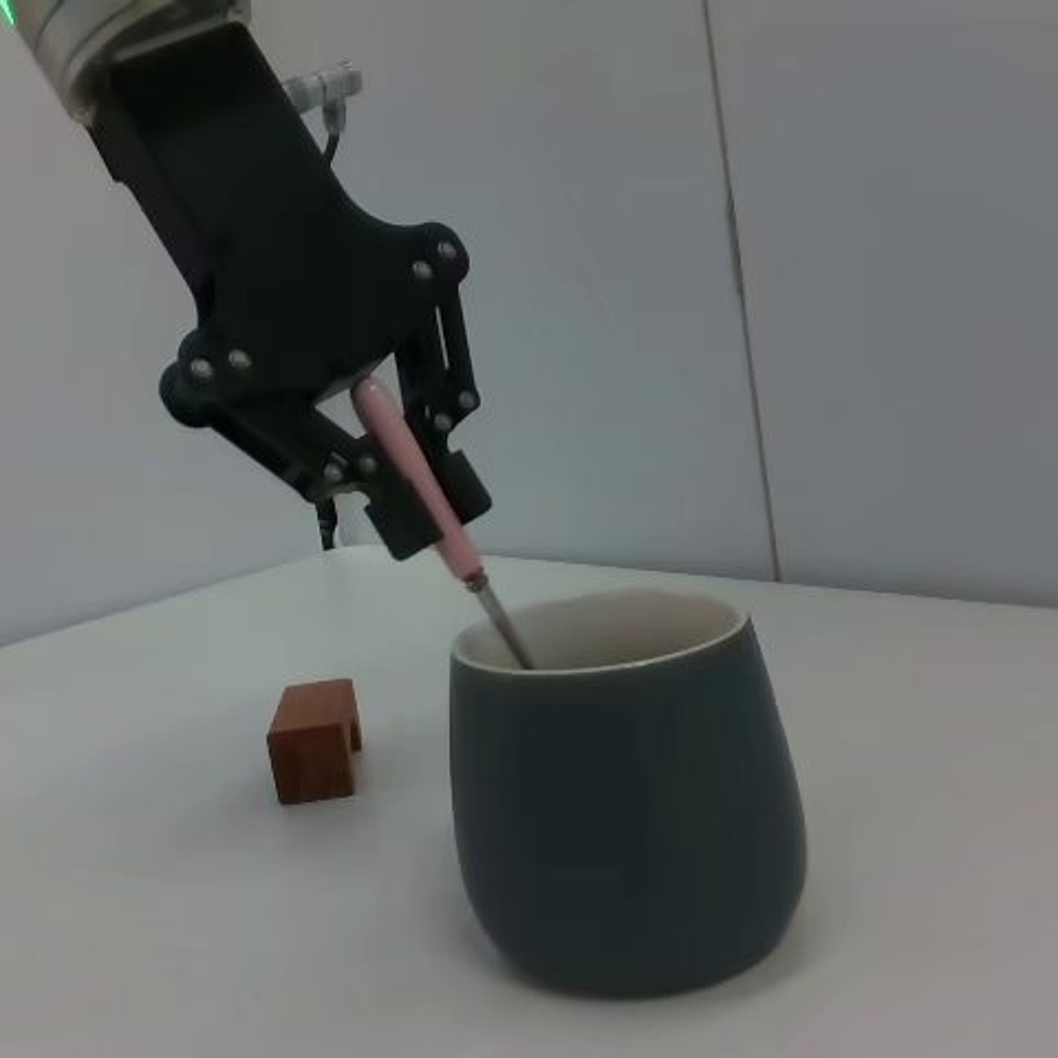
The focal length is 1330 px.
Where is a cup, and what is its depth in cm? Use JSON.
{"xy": [629, 818], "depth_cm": 34.4}
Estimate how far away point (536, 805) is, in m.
0.351
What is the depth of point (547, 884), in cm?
35.4
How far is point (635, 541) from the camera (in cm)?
82.1
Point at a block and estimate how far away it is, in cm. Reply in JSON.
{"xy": [314, 739], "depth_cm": 54.2}
